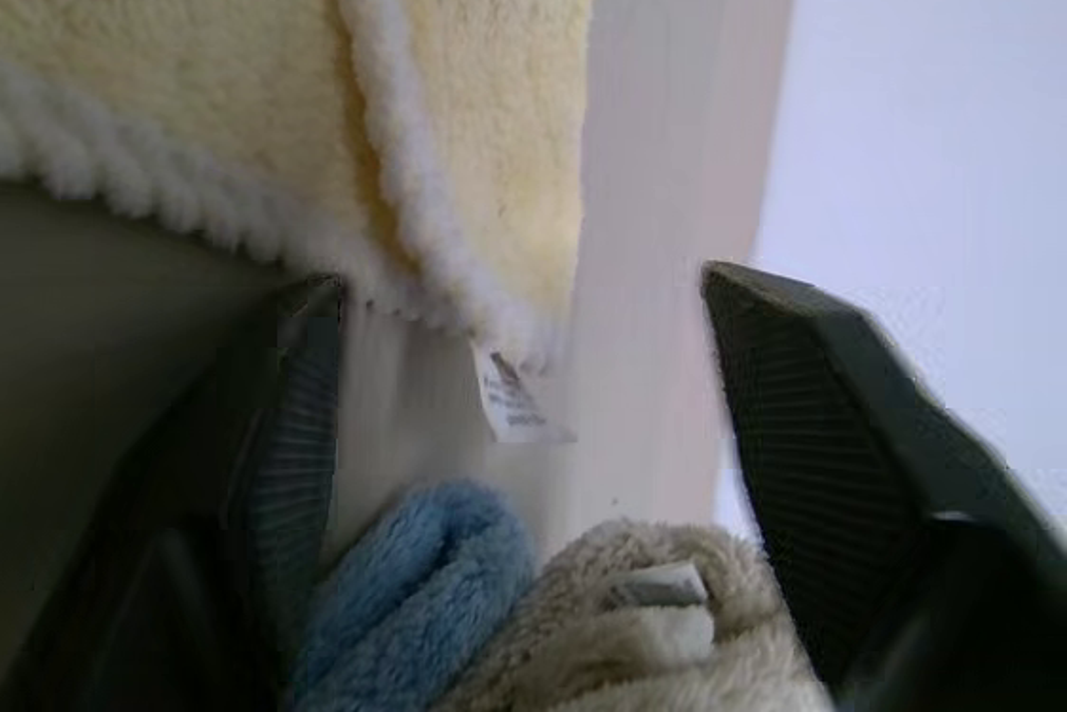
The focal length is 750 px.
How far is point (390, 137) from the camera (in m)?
0.10
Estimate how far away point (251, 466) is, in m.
0.06
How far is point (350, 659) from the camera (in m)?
0.09
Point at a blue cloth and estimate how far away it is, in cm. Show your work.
Location: (412, 580)
Opposite edges: (342, 559), (464, 668)
Size in pixels = √((464 - 342)² + (668 - 559)²) = 164 px
Real size ≈ 2.0 cm
Depth = focal length × real size / size in pixels = 750 × 2.0 / 164 = 9.1 cm
